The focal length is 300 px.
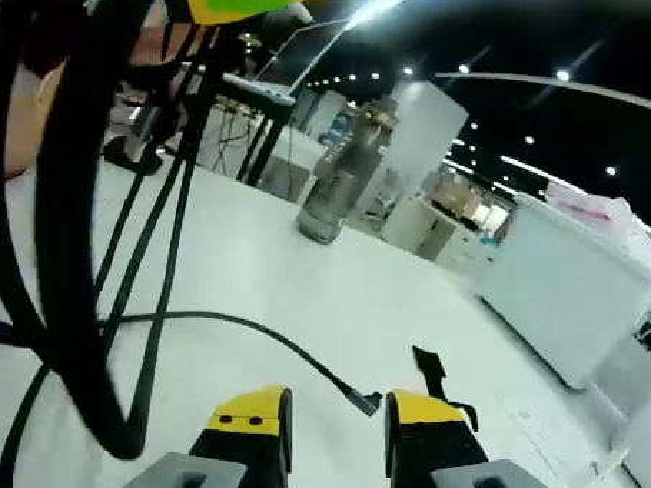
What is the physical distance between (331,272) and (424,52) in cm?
473.1

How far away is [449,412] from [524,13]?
133.64 inches

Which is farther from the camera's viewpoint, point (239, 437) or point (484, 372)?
point (484, 372)

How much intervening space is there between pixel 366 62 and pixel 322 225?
570.6 cm

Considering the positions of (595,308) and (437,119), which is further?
(437,119)

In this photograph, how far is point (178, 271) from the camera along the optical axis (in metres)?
0.238

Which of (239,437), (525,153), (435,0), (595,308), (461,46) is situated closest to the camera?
(239,437)

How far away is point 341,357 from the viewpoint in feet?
0.802

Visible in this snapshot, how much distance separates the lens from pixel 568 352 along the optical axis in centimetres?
41.5

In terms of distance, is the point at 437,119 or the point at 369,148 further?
the point at 437,119

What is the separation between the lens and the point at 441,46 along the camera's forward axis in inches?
132.33

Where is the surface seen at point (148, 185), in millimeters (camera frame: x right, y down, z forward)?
(-237, -77, 348)

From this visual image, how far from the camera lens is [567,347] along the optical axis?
42.2cm

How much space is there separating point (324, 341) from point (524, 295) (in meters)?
0.526

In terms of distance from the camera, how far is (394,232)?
396.9 centimetres

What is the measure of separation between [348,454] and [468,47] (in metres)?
4.328

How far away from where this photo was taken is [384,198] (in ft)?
15.620

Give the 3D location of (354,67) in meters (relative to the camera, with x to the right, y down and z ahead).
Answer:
(0.491, -3.339, 5.025)

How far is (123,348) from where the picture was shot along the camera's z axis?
0.472ft

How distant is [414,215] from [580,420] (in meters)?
3.672

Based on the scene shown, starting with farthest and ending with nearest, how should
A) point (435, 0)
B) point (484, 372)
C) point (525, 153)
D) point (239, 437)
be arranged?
point (525, 153) → point (435, 0) → point (484, 372) → point (239, 437)

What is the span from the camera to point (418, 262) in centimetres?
67.7

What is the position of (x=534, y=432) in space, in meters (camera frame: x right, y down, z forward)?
(0.237, 0.222, 0.236)
